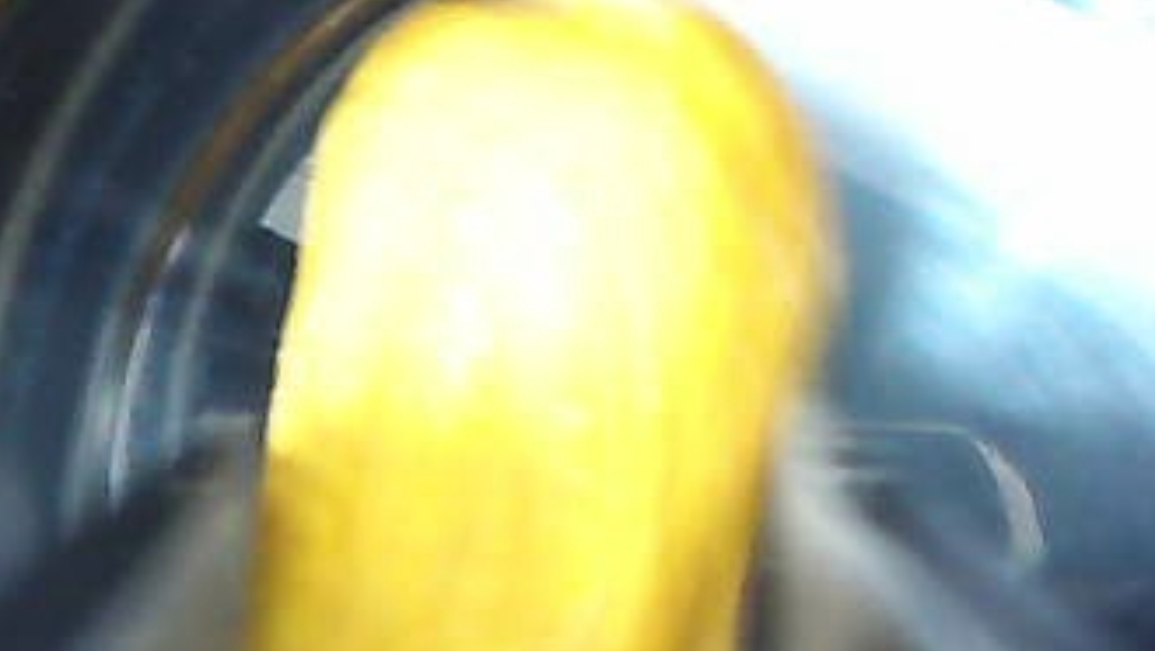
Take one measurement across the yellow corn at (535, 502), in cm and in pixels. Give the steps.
Actual span: about 3.8 cm
Endpoints: (264, 455), (754, 541)
Span in the image = sqrt((754 - 264)^2 + (541 - 455)^2) = 497 px
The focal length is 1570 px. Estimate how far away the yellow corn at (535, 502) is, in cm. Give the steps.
Depth = focal length * actual span / span in the image = 1570 * 3.8 / 497 = 12.0 cm
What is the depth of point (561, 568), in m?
0.11
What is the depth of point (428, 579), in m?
0.12
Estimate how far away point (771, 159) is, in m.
0.12
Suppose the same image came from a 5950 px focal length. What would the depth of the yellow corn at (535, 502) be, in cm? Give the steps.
Depth = focal length * actual span / span in the image = 5950 * 3.8 / 497 = 45.5 cm
